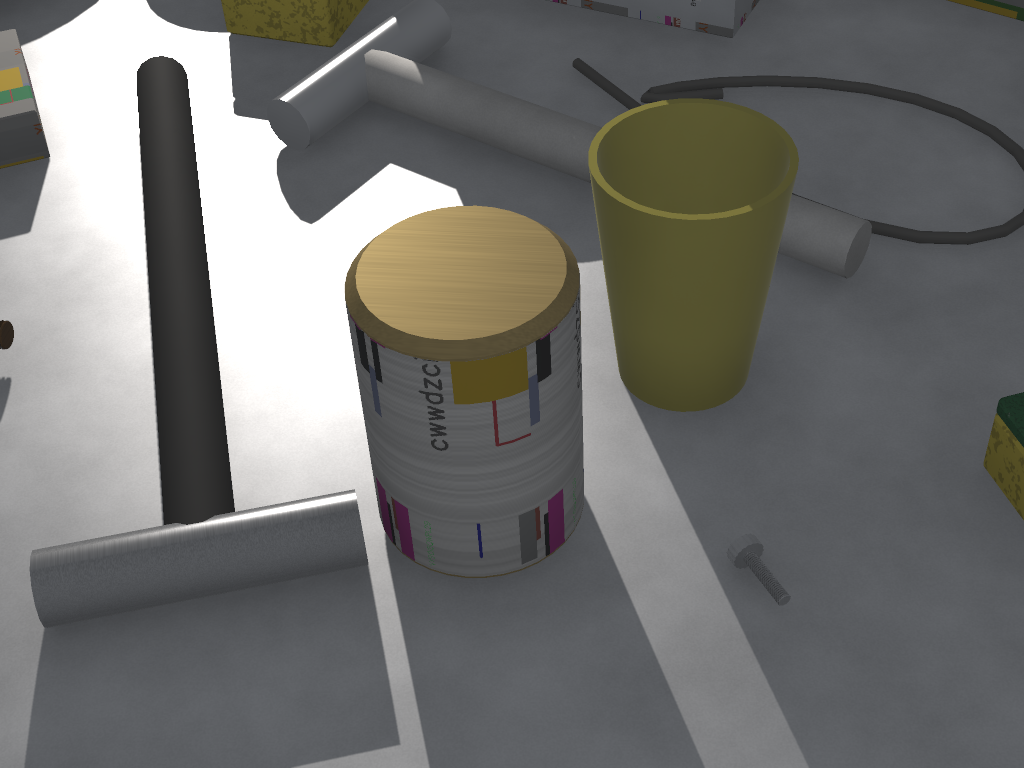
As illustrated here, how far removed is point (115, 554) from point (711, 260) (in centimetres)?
22.4

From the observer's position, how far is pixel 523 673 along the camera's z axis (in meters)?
0.490

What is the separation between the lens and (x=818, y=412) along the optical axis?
571 mm

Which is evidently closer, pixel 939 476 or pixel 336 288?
pixel 939 476

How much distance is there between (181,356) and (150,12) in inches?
12.48

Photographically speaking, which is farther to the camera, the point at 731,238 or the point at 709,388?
the point at 709,388

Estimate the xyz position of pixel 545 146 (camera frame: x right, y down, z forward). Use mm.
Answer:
(15, -107, 675)

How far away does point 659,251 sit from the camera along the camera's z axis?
512mm

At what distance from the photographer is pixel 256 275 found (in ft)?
2.120

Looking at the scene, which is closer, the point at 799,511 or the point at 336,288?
the point at 799,511

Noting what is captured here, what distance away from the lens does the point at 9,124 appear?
700 millimetres

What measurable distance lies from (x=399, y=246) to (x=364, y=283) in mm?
20

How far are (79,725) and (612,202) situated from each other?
0.245 m

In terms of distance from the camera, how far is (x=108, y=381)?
602mm

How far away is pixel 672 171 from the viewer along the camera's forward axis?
56.5 cm

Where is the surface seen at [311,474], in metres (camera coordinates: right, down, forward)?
(-0.075, 0.034, 0.559)

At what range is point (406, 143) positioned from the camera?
2.340 feet

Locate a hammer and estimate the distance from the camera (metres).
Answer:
(188,426), 0.544 metres

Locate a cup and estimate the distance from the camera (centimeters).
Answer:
(689, 262), 51.3 centimeters
